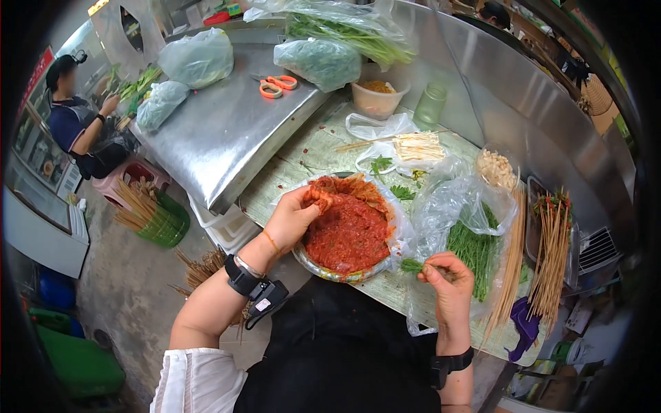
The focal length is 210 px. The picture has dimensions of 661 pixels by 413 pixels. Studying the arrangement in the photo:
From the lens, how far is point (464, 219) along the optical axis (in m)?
0.367

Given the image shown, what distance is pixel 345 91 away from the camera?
62.3 cm

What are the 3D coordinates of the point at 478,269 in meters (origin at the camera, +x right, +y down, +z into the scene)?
(0.340, 0.140, 0.370)

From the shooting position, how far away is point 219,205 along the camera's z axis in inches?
14.58

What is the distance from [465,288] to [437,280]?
48 mm

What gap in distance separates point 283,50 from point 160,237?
1083mm

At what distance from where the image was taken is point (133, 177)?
4.168 ft

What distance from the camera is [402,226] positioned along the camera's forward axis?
35.1 centimetres

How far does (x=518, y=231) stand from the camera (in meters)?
0.412

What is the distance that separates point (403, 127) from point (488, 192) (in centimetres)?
28.0

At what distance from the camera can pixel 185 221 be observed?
102.3 cm

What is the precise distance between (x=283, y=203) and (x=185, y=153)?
29.9 centimetres

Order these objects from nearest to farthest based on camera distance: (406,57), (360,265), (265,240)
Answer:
(265,240) < (360,265) < (406,57)

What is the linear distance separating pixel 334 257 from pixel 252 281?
0.148 metres

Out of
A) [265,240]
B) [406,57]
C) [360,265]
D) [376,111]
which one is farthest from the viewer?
[376,111]

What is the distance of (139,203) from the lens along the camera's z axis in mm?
690

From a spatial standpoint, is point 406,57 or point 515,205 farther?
point 406,57

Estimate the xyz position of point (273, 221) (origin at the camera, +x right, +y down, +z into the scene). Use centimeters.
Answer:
(-8.0, 2.3, 30.7)

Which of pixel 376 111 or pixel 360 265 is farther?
pixel 376 111

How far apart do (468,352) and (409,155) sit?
1.447 ft

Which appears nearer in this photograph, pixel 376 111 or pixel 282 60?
pixel 282 60

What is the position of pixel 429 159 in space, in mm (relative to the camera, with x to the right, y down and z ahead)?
(258, -117, 480)

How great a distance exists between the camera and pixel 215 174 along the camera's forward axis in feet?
1.229
